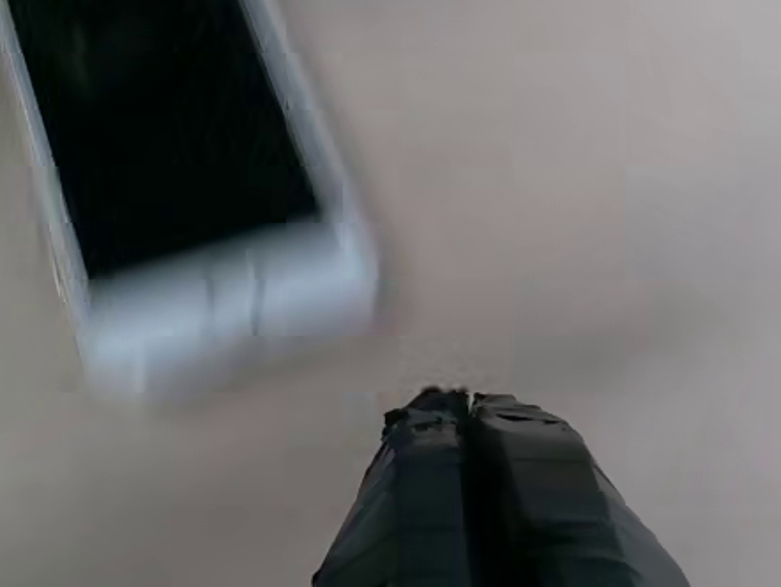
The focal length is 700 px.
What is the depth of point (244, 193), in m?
0.14
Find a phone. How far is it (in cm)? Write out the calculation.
Position in the image: (212, 248)
Opposite edges: (37, 176), (315, 99)
Apparent span = sqrt((315 - 37)^2 + (176 - 99)^2) = 288 px
Real span: about 6.1 cm
Depth = focal length * real span / apparent span = 700 * 6.1 / 288 = 14.8 cm
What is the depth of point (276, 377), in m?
0.14
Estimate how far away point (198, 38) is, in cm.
15.4
